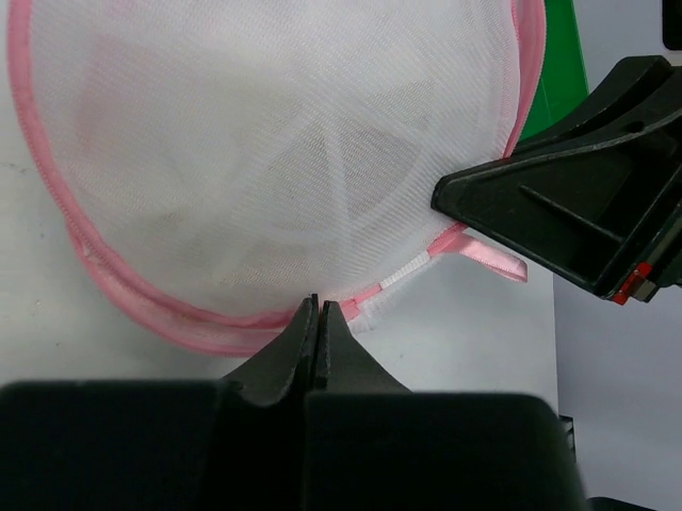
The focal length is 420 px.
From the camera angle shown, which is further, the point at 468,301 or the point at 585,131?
the point at 468,301

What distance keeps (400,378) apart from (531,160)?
234 mm

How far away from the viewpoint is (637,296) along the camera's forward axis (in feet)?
0.55

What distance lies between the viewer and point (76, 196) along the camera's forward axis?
0.410 feet

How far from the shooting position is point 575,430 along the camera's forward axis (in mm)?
657

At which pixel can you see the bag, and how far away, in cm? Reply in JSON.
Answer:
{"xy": [192, 128], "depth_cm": 12.6}

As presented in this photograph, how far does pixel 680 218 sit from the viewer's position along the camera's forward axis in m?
0.16

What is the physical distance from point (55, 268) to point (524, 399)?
19.9 cm

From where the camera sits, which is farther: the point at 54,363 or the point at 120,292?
the point at 54,363

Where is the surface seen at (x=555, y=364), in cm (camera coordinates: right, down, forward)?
(33.1, 16.3, 63.3)

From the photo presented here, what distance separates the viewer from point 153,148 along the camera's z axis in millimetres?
125

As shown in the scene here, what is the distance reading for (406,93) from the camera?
0.459ft

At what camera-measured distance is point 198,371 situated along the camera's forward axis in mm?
221

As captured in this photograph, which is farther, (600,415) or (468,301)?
(600,415)

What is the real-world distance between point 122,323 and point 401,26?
173mm

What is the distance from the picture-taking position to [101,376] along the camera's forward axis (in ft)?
0.61

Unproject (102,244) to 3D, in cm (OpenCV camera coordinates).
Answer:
(-7.5, -0.4, 13.1)

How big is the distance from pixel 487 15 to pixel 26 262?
0.20m
